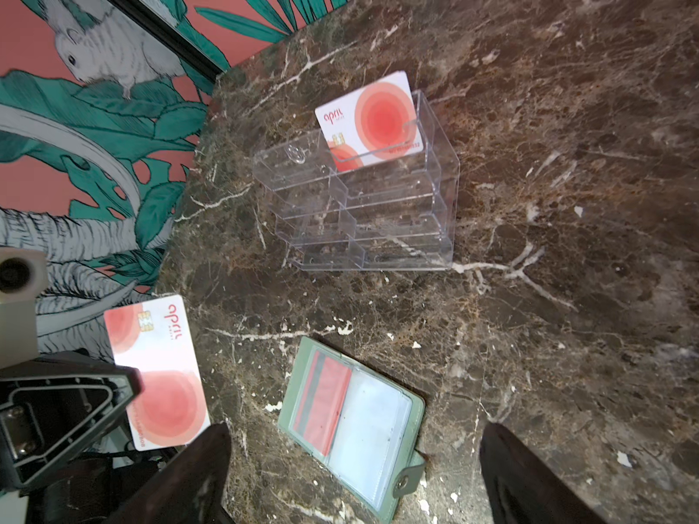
### Could you check if the surface at x=4, y=202 is closer to the camera than 10 in?
No

### By what amount is the surface at x=136, y=282 deeper than the surface at x=302, y=408 (inches)?
Around 14.1 in

### In three-dimensional space, how far apart are the surface at x=136, y=282 and the surface at x=302, y=408 (inches)?
Around 22.6 in

### Give me the range from the camera to the surface at x=335, y=76. (Unit: inches)
Around 17.6 in

